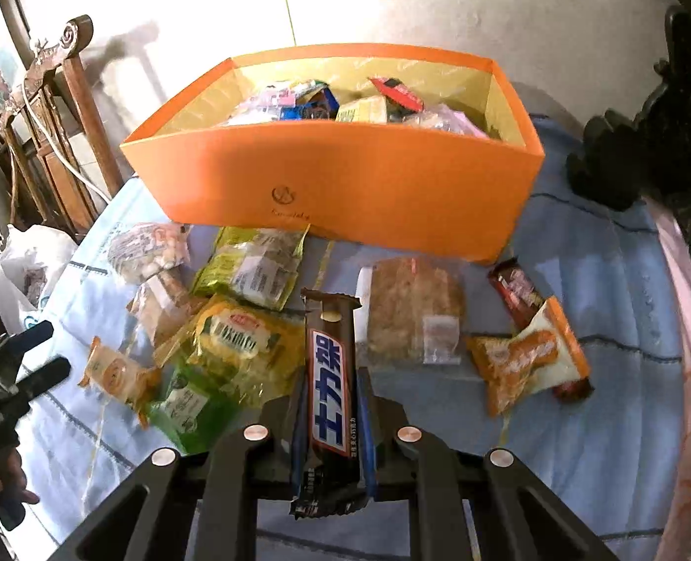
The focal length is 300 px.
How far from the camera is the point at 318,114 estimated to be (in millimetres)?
270

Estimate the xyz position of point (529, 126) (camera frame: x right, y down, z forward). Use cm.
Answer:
(12.1, -10.3, 15.5)

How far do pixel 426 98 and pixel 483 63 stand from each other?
0.284ft

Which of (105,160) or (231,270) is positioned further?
(105,160)

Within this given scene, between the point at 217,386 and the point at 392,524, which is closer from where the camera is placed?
the point at 392,524

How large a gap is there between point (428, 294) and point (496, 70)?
254 millimetres

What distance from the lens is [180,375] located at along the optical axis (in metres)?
0.177

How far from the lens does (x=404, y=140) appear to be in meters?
0.157

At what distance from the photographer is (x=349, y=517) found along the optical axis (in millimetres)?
145

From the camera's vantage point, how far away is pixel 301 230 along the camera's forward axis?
0.255 metres

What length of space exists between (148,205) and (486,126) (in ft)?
1.374

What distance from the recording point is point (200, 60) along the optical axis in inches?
13.99

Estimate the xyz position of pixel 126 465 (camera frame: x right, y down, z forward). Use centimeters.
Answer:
(-17.5, 14.6, 16.3)

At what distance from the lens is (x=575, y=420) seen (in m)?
0.156

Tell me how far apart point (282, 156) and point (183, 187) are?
11.4cm

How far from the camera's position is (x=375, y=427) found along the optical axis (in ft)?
0.253
